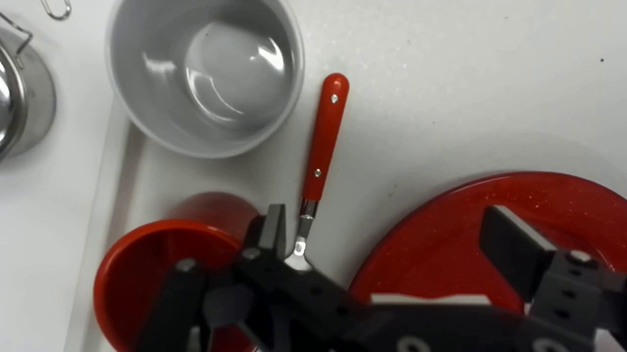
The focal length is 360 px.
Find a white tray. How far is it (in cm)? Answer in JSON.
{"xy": [486, 96], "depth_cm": 25.0}
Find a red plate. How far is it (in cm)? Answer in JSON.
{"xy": [427, 263], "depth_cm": 26.9}
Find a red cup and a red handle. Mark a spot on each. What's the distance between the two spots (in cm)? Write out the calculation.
Red cup: at (212, 210), depth ≈ 21.0 cm
Red handle: at (334, 96), depth ≈ 23.7 cm
Difference in the image plane ≈ 10.3 cm
Depth difference = 23.7 - 21.0 = 2.7 cm
Total distance = √(difference in the image plane² + depth difference²) = √(10.3² + 2.7²) = 10.6 cm
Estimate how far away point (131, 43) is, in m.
0.166
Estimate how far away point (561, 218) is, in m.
0.254
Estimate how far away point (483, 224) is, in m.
0.161
